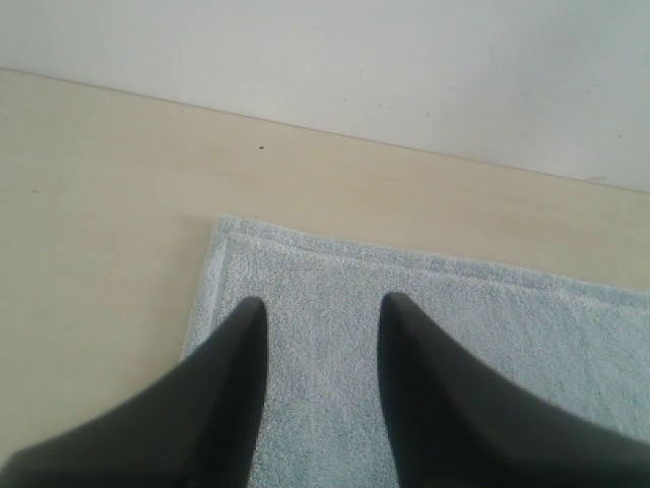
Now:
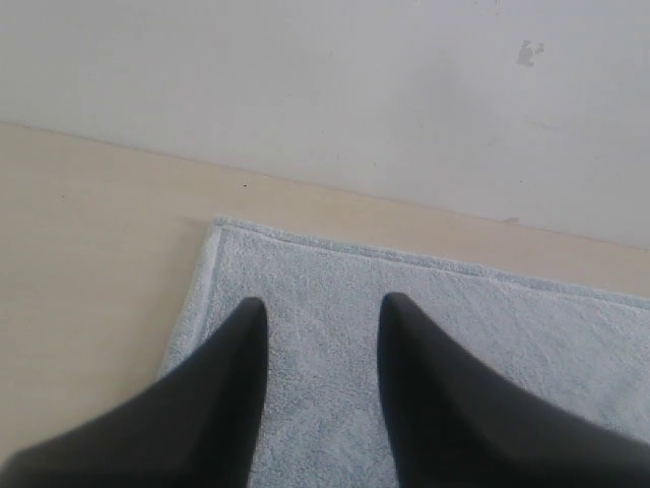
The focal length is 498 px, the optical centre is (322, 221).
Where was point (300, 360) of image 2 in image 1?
[314, 471]
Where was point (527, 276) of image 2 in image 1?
[609, 284]
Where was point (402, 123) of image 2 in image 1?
[467, 69]
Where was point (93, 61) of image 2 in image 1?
out of view
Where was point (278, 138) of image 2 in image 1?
[301, 86]
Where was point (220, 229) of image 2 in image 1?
[226, 239]
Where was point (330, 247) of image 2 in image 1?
[362, 256]
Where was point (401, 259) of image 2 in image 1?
[450, 270]
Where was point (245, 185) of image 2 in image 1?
[260, 151]
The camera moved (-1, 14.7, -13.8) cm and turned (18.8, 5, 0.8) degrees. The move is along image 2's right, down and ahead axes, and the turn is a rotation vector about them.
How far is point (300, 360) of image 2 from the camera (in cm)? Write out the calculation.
In image 1: (314, 471)
Lens distortion: small
Corrected for the turn = (314, 471) rotated by (-18.8, -5, -0.8) degrees = (268, 730)
Disparity in y = 730 - 360 = 370 px
Pixels from centre = 730 - 221 = 509 px
Depth = (focal length * move down - pixels from centre * move ahead) / disparity = (498 * 14.7 - 509 * (-13.8)) / 370 = (7320.6 - (-7024.2)) / 370 = 14344.8 / 370 = 38.8 cm
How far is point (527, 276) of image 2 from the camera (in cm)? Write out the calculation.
In image 1: (609, 284)
Lens distortion: small
Corrected for the turn = (609, 284) rotated by (-18.8, -5, -0.8) degrees = (580, 452)
Disparity in y = 452 - 276 = 176 px
Pixels from centre = 452 - 221 = 231 px
Depth = (focal length * move down - pixels from centre * move ahead) / disparity = (498 * 14.7 - 231 * (-13.8)) / 176 = (7320.6 - (-3187.8)) / 176 = 10508.4 / 176 = 59.7 cm
